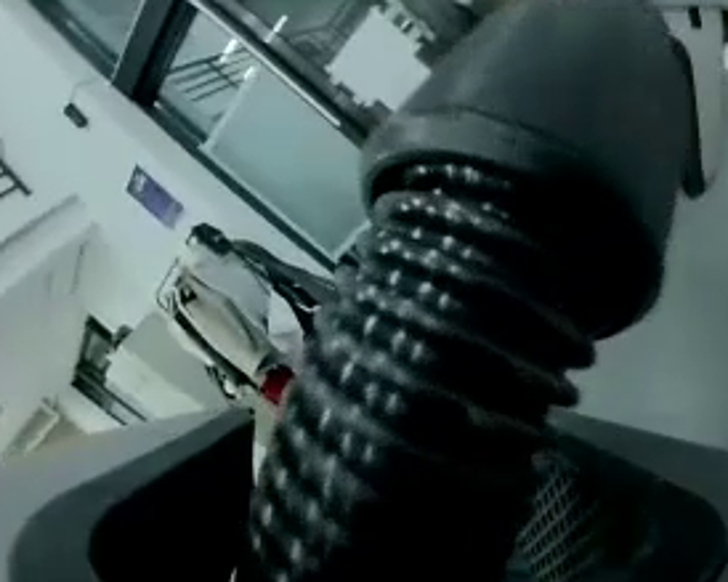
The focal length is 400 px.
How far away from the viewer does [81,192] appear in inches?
114.97

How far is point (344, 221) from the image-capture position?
113.63 inches

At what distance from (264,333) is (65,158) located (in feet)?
7.183

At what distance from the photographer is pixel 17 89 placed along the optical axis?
2430 mm

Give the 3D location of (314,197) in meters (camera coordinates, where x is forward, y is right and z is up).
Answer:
(2.814, -0.357, 0.660)

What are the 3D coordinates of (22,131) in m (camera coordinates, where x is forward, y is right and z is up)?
(2.687, -2.944, 1.225)

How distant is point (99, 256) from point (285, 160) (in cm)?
210.9

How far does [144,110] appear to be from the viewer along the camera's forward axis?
2.608m

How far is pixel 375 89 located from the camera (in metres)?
2.153

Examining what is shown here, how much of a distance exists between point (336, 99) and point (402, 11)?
66.5cm

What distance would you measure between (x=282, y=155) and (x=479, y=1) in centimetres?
161.0

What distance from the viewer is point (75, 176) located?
9.277 ft

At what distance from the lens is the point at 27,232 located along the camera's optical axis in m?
2.671

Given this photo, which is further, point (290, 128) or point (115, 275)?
point (115, 275)

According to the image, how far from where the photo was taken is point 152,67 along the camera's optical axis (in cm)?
243.4

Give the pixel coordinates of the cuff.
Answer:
(575, 168)
